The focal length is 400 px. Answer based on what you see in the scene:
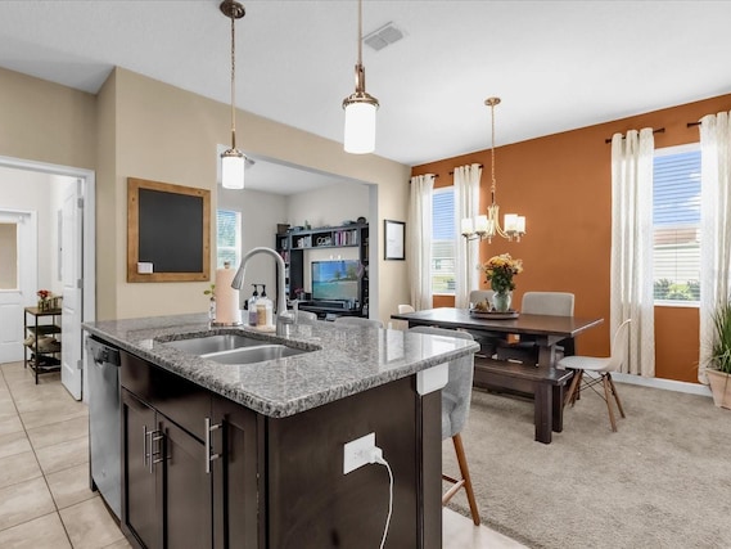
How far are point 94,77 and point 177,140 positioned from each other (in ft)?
2.57

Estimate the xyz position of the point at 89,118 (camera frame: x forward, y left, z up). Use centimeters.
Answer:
(350, 246, 138)

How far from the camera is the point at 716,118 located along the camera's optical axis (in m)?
3.89

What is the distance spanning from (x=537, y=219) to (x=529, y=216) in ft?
0.33

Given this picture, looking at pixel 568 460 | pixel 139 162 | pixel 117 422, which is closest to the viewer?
pixel 117 422

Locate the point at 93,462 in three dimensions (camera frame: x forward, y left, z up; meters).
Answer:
(2.11, 1.47, -1.01)

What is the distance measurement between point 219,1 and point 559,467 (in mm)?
3483

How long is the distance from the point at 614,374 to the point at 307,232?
500cm

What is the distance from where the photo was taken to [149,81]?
3285 mm

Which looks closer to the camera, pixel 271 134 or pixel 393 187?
pixel 271 134

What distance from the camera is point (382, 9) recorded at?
2.54m

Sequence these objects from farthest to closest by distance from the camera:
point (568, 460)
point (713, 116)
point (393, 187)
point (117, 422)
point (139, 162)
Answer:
point (393, 187) > point (713, 116) > point (139, 162) > point (568, 460) > point (117, 422)

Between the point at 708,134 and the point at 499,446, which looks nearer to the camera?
the point at 499,446

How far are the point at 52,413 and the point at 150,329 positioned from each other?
232 centimetres

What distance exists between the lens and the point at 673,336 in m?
4.16

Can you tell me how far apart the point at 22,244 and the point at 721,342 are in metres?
8.06

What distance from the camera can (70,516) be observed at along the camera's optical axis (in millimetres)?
1946

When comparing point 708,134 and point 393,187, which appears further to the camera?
point 393,187

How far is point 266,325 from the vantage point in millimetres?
1873

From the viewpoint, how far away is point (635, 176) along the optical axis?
428 cm

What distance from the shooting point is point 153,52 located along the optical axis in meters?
2.92

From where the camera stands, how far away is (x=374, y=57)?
309 cm

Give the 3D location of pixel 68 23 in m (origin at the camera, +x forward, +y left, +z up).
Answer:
(2.56, 1.94, 1.64)
